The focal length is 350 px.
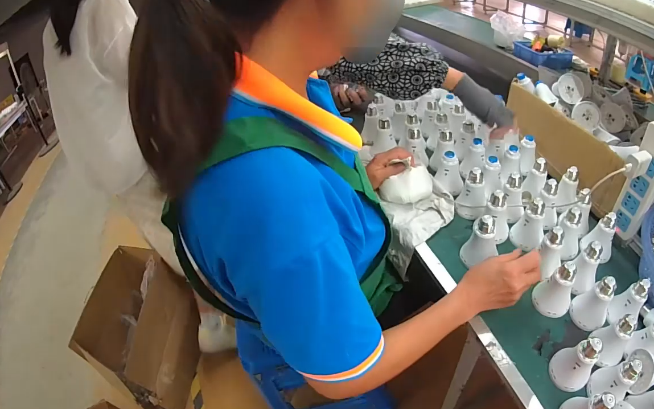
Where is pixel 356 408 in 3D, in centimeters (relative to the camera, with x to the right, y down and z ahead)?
(6.7, 59.6, 89.7)

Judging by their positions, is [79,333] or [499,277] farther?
[79,333]

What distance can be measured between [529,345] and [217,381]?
120.3 centimetres

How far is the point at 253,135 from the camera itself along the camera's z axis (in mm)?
278

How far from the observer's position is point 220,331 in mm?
1208

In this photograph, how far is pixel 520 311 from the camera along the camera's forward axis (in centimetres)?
43.8

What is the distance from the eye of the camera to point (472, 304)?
1.355ft

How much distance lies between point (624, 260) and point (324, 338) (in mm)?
565

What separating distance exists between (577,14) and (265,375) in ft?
3.29

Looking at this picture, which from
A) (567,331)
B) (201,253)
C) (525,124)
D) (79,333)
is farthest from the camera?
(79,333)

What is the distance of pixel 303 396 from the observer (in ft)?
2.66

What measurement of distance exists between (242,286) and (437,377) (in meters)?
0.92

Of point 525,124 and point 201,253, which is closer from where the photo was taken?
point 201,253

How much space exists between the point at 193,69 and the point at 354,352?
29.7 centimetres

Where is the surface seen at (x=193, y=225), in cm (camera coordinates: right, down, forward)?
(-12.2, 1.7, 30.2)

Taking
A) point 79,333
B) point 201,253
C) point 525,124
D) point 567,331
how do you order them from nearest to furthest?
point 201,253, point 567,331, point 525,124, point 79,333

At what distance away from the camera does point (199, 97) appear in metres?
0.23

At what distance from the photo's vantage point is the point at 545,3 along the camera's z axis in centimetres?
54.3

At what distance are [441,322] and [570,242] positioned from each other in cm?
28.7

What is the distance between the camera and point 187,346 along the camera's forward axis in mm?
1263

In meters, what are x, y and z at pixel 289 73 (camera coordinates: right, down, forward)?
(-0.039, -0.124, 0.317)

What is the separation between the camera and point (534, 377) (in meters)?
0.36
